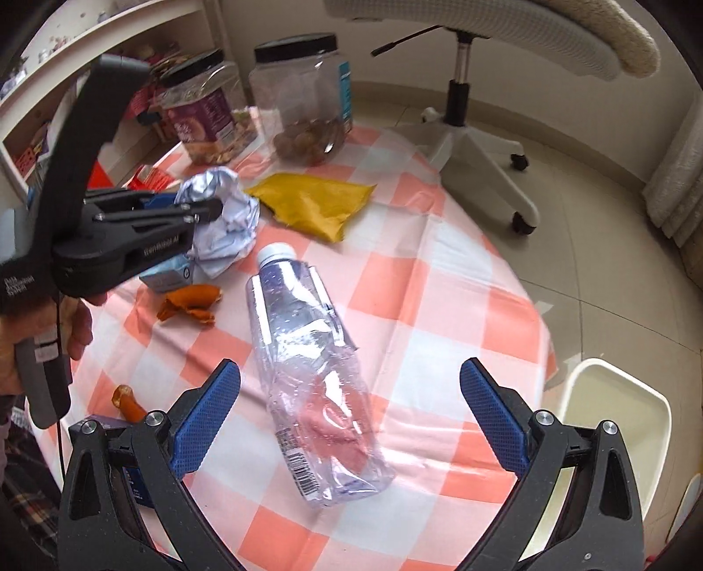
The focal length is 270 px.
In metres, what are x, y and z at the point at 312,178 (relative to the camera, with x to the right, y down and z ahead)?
(-0.042, -0.116, 0.270)

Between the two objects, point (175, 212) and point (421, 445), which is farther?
point (421, 445)

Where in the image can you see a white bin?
(615,417)

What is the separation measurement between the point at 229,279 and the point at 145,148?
143.3 centimetres

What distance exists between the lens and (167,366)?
19.3 cm

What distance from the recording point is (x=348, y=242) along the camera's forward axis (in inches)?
9.51

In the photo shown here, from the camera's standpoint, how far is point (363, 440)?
0.160 m

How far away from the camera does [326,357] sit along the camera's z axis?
0.156 m

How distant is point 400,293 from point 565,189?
0.876 m

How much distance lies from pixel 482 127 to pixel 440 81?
0.247 metres

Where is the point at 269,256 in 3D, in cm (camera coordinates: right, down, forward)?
(-5.9, -2.2, 19.1)

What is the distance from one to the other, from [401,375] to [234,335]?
0.134 m

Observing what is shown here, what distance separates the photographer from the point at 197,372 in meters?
0.190

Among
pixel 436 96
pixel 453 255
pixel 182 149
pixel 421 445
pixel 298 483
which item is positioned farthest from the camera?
pixel 436 96

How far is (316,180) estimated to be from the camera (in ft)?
0.876

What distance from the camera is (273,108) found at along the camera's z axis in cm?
24.9

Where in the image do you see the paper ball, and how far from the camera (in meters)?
(229, 220), 0.205 meters

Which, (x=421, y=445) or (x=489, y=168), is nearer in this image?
(x=421, y=445)

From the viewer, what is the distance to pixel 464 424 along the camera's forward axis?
0.523 ft

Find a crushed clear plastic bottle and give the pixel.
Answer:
(308, 352)
